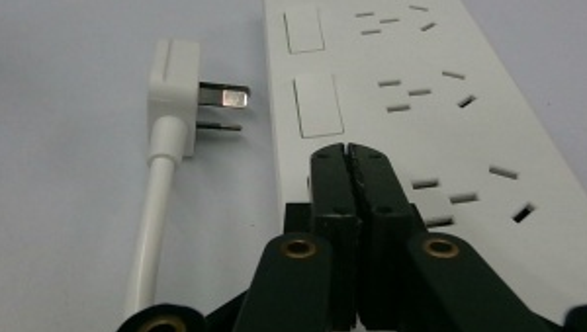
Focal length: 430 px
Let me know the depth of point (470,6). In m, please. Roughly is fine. 0.22 meters.
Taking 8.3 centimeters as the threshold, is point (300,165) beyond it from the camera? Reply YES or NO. YES
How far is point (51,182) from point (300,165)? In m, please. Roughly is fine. approx 0.11 meters
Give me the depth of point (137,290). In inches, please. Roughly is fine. Close to 4 inches.
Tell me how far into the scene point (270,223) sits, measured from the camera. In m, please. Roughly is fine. That's 0.15 meters.
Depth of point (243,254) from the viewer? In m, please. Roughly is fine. Point (243,254) sits about 0.14 meters away.
